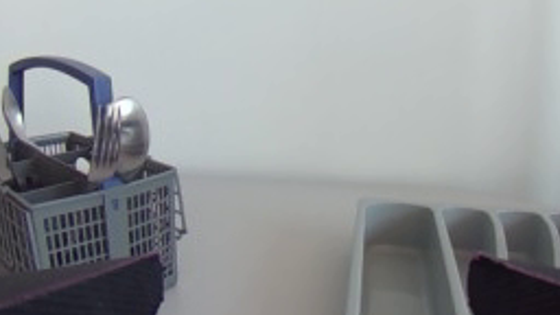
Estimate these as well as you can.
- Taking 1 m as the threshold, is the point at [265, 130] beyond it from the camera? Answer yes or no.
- No
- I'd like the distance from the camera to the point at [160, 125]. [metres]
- 0.818 m
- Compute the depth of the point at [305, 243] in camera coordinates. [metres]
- 0.576 m
